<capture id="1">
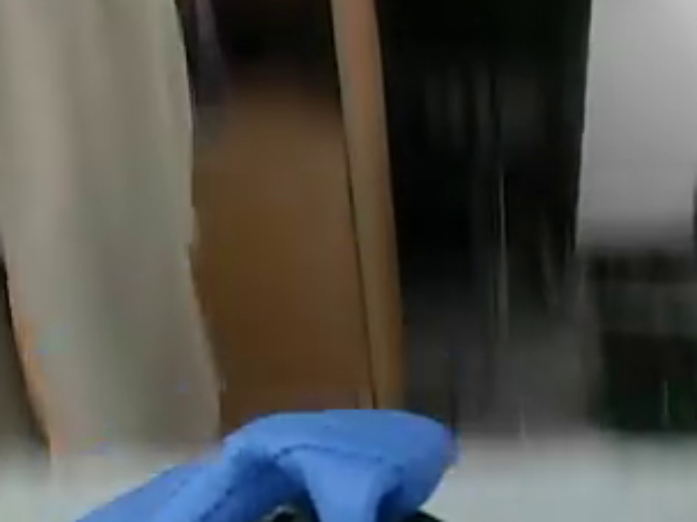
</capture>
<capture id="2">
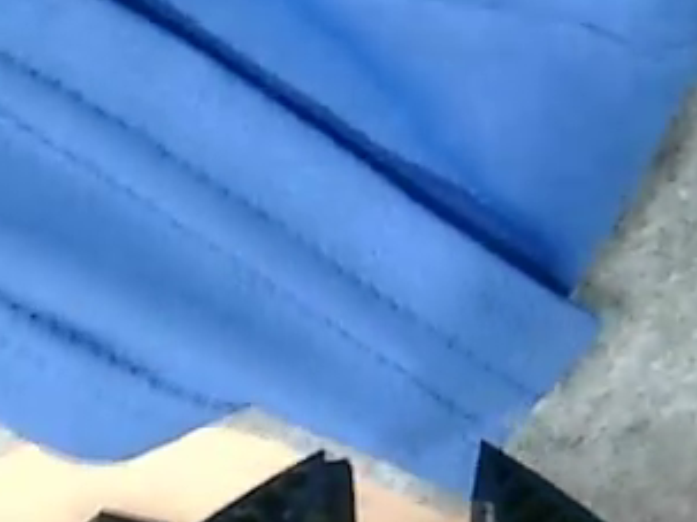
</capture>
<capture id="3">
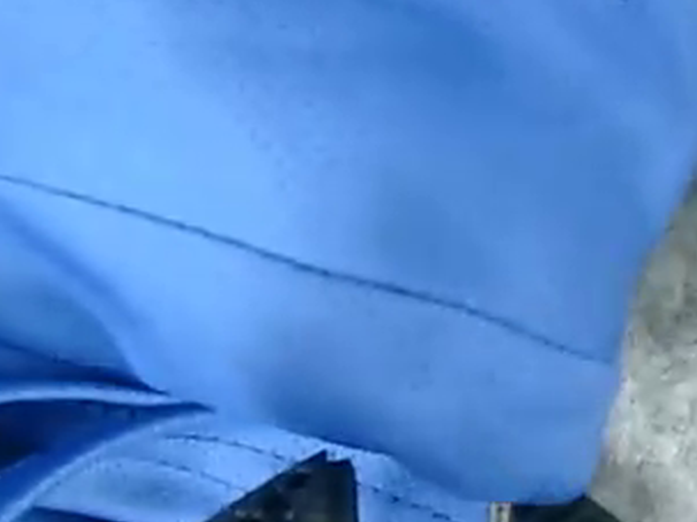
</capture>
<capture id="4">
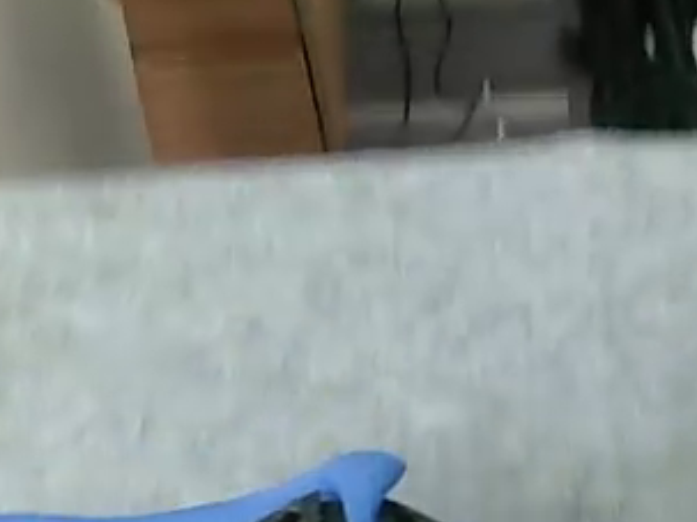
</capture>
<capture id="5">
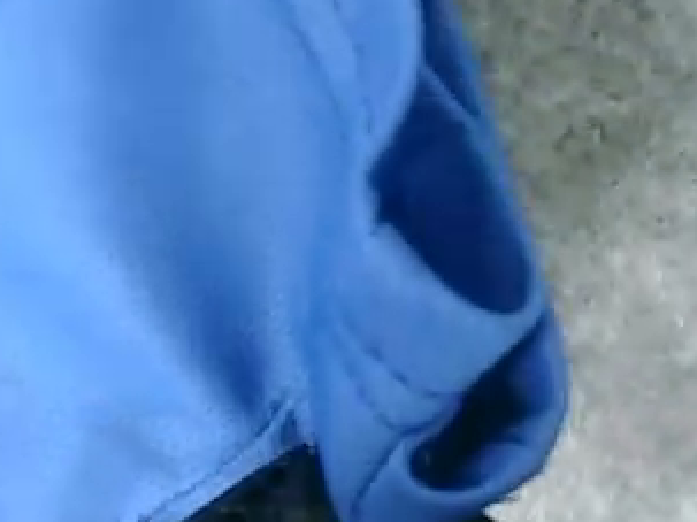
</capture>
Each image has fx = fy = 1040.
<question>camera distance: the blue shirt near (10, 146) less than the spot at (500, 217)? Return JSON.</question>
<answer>{"value": false}</answer>
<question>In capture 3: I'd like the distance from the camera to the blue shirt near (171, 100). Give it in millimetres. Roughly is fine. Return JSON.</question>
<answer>{"value_mm": 110}</answer>
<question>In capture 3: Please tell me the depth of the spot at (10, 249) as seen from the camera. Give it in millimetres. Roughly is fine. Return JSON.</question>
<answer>{"value_mm": 124}</answer>
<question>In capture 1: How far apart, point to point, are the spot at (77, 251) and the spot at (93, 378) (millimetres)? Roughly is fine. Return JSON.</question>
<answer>{"value_mm": 119}</answer>
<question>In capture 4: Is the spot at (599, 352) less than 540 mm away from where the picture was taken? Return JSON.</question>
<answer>{"value": true}</answer>
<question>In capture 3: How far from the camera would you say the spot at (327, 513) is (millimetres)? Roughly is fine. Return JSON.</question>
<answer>{"value_mm": 121}</answer>
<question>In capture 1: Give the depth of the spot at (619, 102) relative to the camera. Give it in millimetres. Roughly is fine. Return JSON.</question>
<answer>{"value_mm": 1475}</answer>
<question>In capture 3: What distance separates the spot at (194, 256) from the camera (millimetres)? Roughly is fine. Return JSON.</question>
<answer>{"value_mm": 113}</answer>
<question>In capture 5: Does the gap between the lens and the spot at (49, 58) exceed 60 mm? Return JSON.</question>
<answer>{"value": true}</answer>
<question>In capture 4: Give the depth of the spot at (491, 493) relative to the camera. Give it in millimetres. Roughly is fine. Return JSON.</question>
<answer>{"value_mm": 305}</answer>
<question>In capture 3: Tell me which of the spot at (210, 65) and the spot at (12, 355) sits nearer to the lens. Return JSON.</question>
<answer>{"value": "spot at (210, 65)"}</answer>
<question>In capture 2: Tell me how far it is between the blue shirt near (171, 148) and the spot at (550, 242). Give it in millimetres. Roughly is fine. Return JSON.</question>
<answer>{"value_mm": 47}</answer>
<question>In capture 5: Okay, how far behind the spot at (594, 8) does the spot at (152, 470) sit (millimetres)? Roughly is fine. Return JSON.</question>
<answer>{"value_mm": 33}</answer>
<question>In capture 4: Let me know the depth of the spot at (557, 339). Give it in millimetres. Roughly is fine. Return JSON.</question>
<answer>{"value_mm": 328}</answer>
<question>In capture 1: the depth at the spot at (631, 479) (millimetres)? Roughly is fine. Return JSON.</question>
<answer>{"value_mm": 518}</answer>
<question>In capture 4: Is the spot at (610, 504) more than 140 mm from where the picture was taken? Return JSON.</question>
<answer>{"value": true}</answer>
